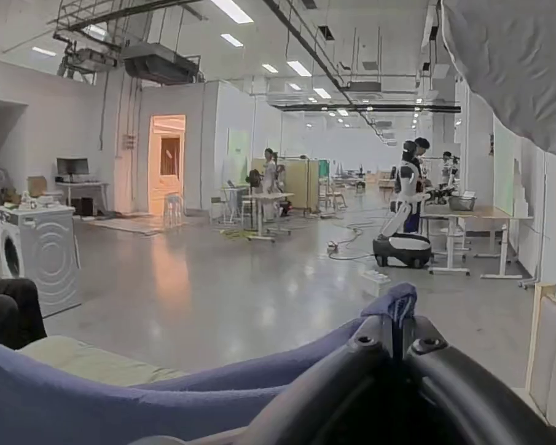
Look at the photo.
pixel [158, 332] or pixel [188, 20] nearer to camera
pixel [158, 332]

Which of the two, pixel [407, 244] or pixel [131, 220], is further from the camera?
pixel [131, 220]

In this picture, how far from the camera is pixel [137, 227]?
about 6.52 meters

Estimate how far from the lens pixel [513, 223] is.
about 3.66 meters

